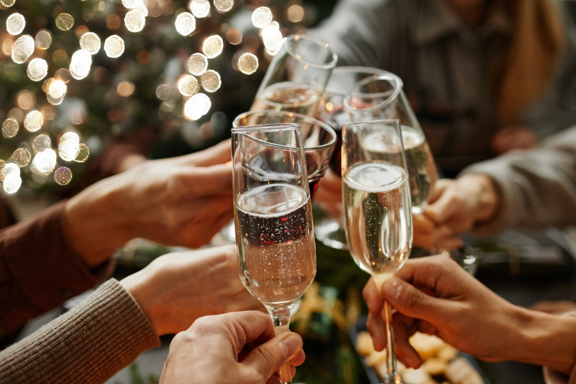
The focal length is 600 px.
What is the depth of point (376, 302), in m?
0.462
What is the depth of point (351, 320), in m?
0.572
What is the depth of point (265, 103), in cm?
52.1
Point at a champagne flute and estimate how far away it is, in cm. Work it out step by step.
Position in the image: (414, 145)
Edge pixels: (368, 77), (471, 273)
Size in the image = √((471 − 368)² + (273 − 77)²) = 221 px
Physical size ≈ 20.0 cm
Depth = focal length × physical size ÷ size in the image = 600 × 20.0 ÷ 221 = 54.3 cm
